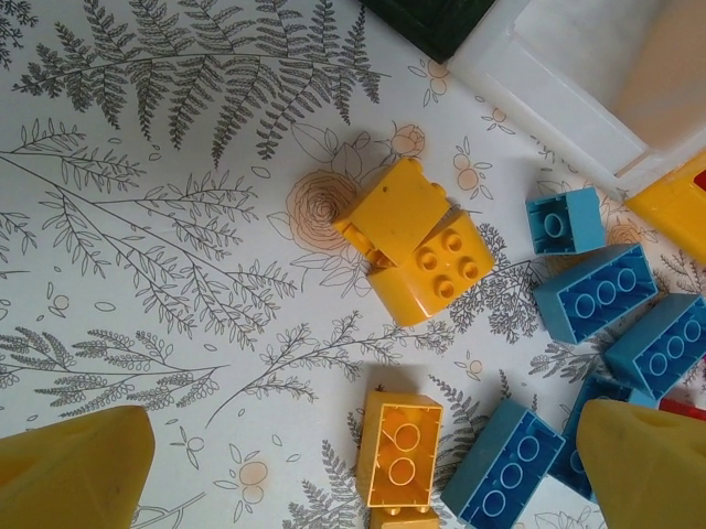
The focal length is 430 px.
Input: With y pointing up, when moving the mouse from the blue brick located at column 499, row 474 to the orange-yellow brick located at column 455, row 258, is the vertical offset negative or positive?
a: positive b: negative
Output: a
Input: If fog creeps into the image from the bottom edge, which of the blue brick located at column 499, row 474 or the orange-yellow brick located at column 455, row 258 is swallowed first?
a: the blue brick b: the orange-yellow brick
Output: a
